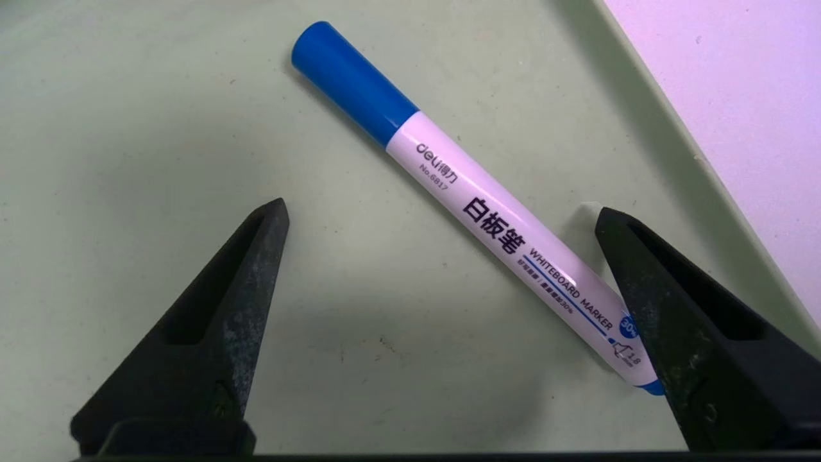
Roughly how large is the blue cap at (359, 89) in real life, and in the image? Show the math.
Physical size ≈ 3.7 cm
Endpoints: (301, 35), (399, 126)
Size in the image = √((399 - 301)² + (126 - 35)²) = 134 px
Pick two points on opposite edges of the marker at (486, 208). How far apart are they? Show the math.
Physical size ≈ 1.5 cm
Endpoints: (468, 228), (505, 189)
Size in the image = √((505 - 468)² + (228 - 189)²) = 54 px
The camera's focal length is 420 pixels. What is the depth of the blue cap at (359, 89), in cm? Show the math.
Distance = focal length · physical size / size in the image = 420 · 3.7 / 134 = 11.6 cm
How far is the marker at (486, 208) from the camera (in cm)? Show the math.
Distance = focal length · physical size / size in the image = 420 · 1.5 / 54 = 11.7 cm
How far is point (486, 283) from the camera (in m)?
0.13
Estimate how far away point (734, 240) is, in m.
0.13
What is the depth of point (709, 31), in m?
0.14
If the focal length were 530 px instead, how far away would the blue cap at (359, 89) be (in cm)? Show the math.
Distance = focal length · physical size / size in the image = 530 · 3.7 / 134 = 14.6 cm
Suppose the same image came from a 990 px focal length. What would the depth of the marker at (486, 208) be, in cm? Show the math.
Distance = focal length · physical size / size in the image = 990 · 1.5 / 54 = 27.5 cm
